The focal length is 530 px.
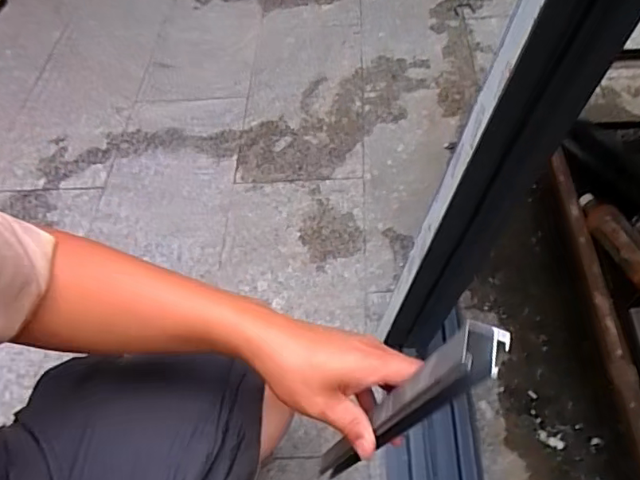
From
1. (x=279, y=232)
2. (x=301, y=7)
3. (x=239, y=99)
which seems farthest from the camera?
(x=301, y=7)

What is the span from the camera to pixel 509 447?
0.816m

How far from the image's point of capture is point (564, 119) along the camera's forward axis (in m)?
0.464

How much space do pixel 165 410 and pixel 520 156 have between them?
44.3 centimetres

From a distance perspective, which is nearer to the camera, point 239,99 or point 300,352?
point 300,352

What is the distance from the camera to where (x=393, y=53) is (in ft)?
4.621

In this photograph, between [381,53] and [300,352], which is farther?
[381,53]

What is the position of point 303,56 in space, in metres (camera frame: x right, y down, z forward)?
(-0.040, -0.489, 1.421)

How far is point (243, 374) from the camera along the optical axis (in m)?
0.577

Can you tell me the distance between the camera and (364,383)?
1.428 ft

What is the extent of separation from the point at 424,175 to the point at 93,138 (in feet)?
2.693

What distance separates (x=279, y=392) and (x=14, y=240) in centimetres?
23.2

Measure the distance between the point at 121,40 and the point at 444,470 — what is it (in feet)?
4.953

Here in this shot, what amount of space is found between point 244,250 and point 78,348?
0.632 meters

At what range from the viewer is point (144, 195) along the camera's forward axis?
1.217 meters

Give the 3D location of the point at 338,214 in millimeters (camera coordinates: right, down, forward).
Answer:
(43, -54, 1122)

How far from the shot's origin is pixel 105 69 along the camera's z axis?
1.530 meters

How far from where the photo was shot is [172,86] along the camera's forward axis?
1.436 meters

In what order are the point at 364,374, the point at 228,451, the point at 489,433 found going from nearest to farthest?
the point at 364,374 → the point at 228,451 → the point at 489,433

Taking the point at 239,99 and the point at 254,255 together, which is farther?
the point at 239,99

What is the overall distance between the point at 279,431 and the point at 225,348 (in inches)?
8.09

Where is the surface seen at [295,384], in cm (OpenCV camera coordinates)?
(-1.9, 12.0, 43.8)

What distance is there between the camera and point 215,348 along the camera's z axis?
18.10 inches
